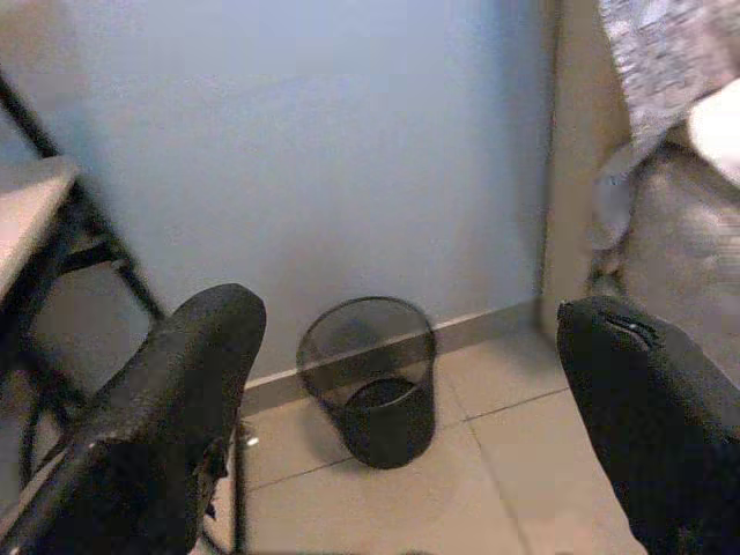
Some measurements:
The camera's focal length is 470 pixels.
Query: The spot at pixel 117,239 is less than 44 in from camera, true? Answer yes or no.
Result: yes
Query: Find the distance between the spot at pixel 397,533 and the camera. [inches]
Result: 31.9 in or so.
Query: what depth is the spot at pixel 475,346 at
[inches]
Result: Somewhere near 39.6 in.
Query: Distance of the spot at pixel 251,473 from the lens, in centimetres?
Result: 91.4 cm or so.
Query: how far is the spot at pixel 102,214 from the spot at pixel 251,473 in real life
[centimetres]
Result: I get 55.3 cm.
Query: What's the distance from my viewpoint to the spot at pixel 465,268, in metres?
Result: It's about 0.911 m away.
